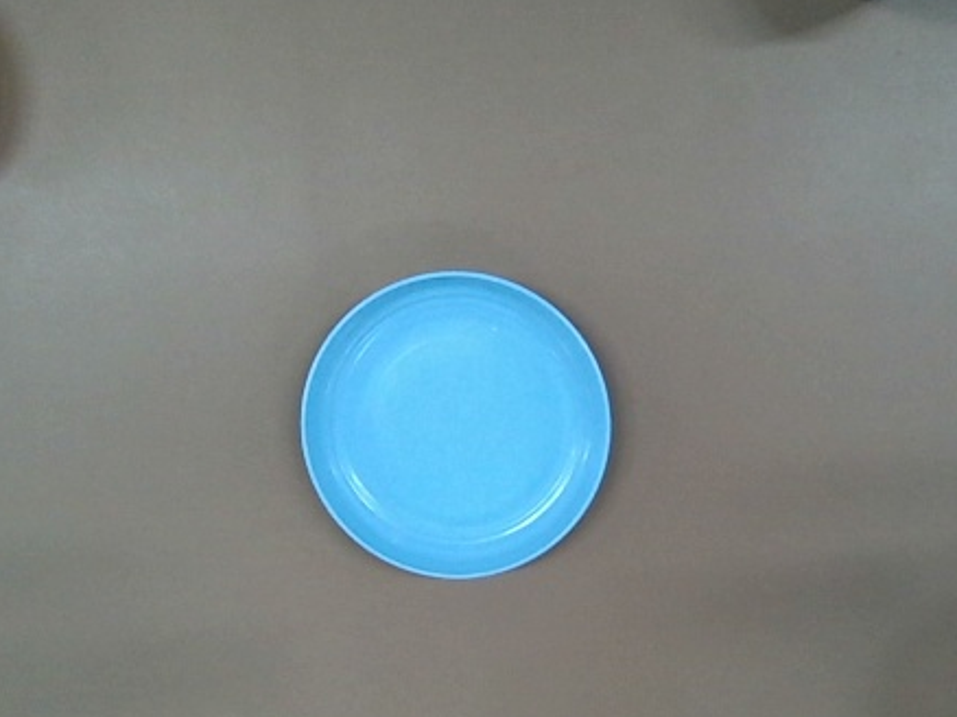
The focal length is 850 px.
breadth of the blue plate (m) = 0.201
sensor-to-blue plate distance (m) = 0.561
